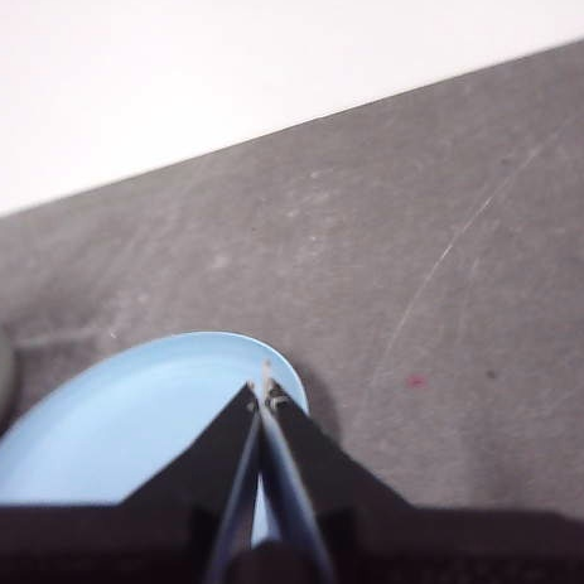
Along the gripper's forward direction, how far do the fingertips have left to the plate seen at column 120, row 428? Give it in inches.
6.2 inches
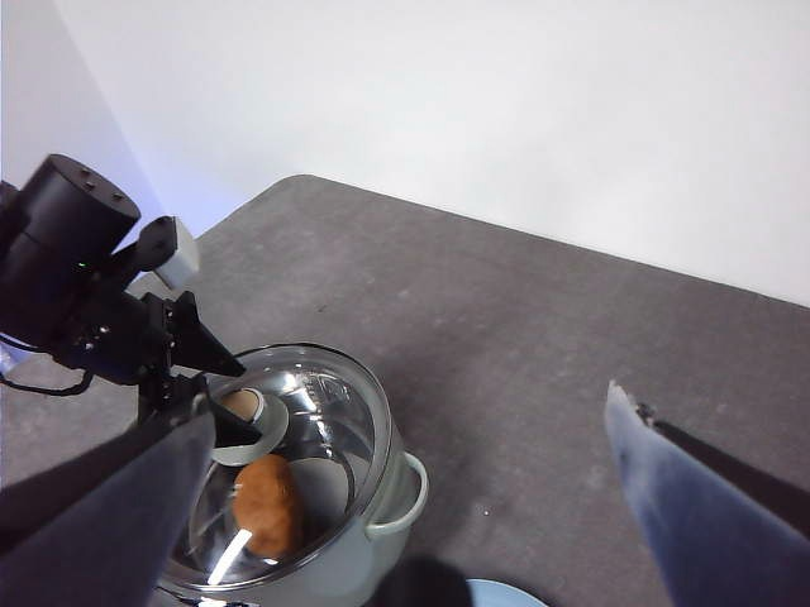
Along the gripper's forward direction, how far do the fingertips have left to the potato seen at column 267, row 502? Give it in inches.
9.2 inches
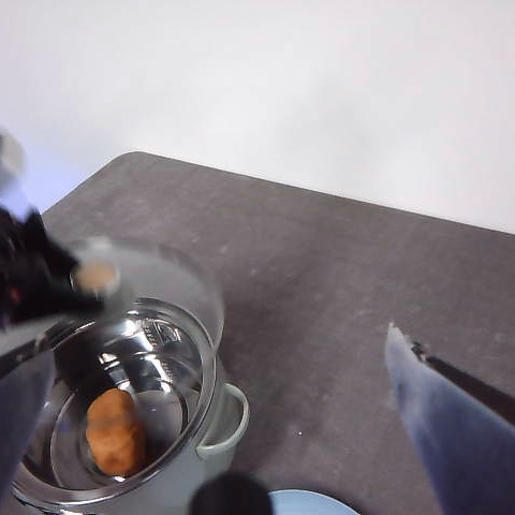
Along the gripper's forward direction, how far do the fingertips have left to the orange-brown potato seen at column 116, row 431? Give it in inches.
9.7 inches
